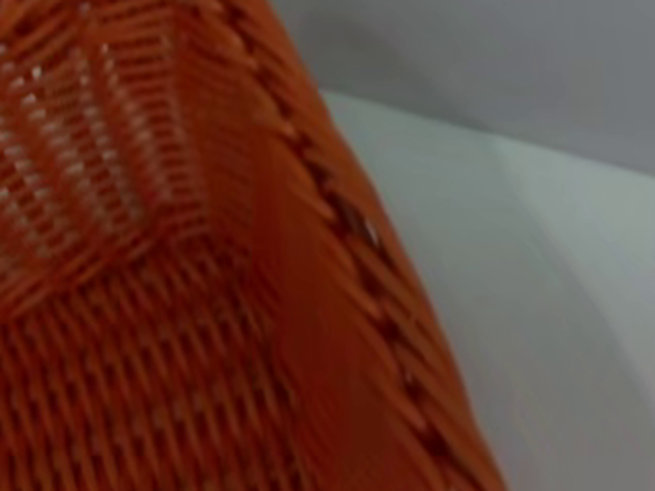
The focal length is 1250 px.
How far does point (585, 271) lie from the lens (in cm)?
35.9

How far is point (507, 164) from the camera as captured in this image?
15.10 inches

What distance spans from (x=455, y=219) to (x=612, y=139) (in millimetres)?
53

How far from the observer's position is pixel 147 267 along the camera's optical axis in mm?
400

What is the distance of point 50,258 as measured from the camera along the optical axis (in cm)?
39.7

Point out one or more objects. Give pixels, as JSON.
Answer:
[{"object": "basket", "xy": [65, 446]}]

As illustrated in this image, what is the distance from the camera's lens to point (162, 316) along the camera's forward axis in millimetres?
388

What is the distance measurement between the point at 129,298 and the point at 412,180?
0.097 meters

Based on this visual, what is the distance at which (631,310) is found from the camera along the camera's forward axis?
348 millimetres

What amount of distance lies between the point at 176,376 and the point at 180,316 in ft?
0.068

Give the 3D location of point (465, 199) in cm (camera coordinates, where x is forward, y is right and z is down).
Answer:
(38.4, 4.2, -1.4)

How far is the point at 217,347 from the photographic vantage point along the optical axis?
0.375 metres

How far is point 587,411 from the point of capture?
13.23 inches

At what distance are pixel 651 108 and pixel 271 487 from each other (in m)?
0.144

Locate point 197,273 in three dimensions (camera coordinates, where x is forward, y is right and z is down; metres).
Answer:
(0.393, -0.041, 0.009)
